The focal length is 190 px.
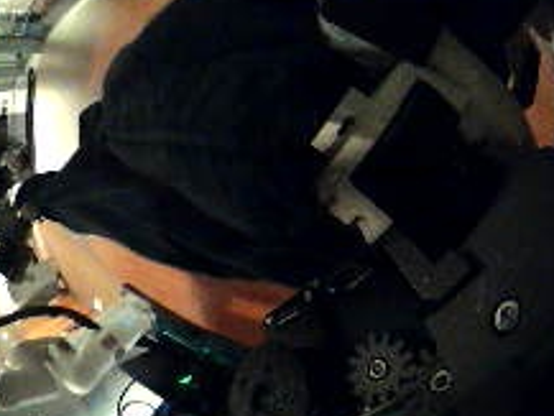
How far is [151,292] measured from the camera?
30.3 centimetres

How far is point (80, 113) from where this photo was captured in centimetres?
19.1

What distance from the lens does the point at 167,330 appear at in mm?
444

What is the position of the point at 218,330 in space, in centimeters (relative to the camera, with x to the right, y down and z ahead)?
(-9.0, 20.9, 28.8)

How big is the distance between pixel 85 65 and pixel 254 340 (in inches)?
21.95

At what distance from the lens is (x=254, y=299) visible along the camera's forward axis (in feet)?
0.787

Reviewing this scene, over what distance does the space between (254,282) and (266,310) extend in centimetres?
4.9

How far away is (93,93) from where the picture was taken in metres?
0.187

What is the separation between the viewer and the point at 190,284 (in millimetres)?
262

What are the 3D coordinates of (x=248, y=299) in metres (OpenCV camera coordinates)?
(-0.034, 0.121, 0.242)

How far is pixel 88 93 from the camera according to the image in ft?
0.622

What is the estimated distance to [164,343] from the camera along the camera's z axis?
0.481 meters

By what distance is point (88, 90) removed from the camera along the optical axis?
18.8cm

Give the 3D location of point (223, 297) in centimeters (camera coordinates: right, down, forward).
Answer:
(-7.1, 12.6, 25.2)
